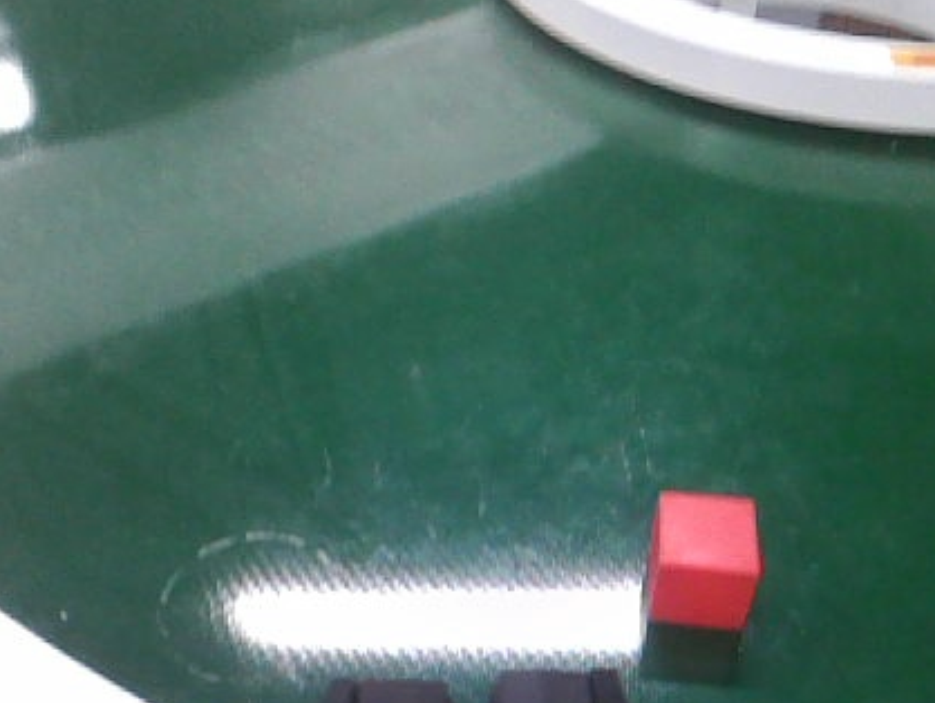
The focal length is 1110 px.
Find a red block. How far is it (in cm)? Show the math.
Location: (703, 574)
Edges: (698, 625), (713, 496)
Size in the image = √((713 − 698)² + (625 − 496)²) = 130 px
Physical size ≈ 4.7 cm
Depth = focal length × physical size ÷ size in the image = 1110 × 4.7 ÷ 130 = 40.1 cm
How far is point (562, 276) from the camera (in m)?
0.55
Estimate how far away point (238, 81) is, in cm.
69.2
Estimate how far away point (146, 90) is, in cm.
68.6
